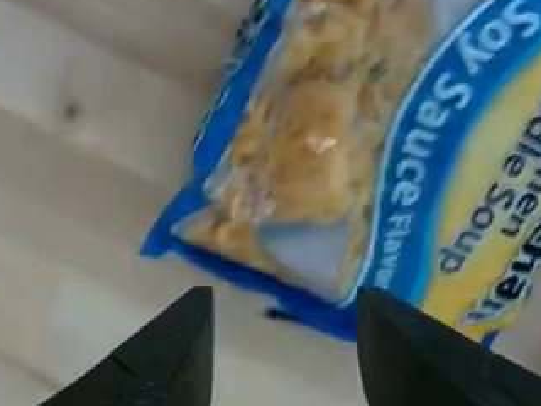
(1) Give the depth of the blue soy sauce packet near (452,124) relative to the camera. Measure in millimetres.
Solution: 138 millimetres
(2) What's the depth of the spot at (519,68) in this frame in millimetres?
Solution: 135 millimetres
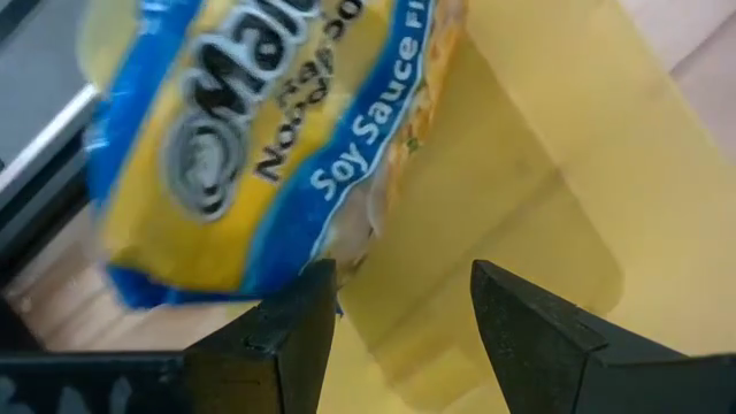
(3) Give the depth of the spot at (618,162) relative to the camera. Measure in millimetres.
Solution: 149 millimetres
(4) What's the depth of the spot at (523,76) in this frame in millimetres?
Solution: 153 millimetres
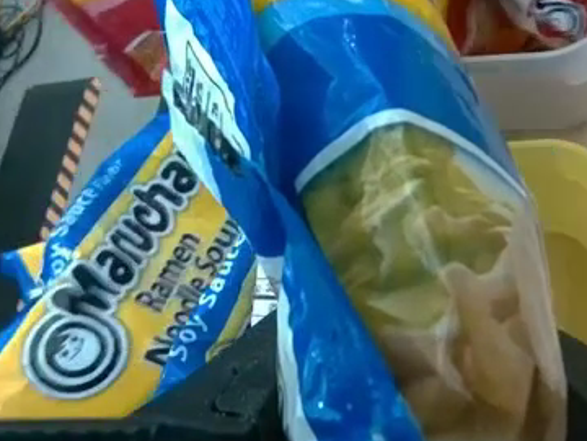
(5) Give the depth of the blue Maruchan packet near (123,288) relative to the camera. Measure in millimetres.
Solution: 152 millimetres
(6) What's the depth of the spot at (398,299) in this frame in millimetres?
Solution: 60 millimetres
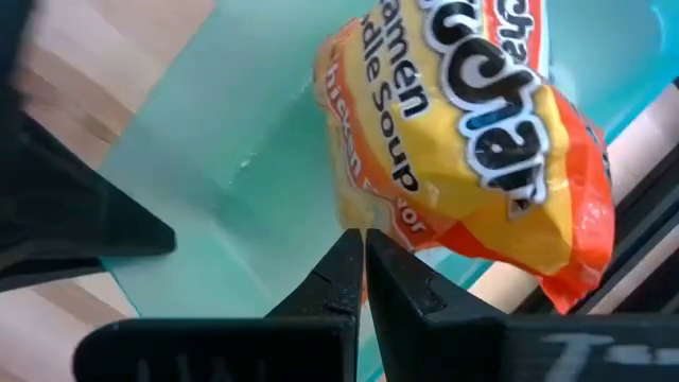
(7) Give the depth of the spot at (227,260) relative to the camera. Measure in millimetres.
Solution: 200 millimetres
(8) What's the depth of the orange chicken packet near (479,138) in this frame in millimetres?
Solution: 80 millimetres
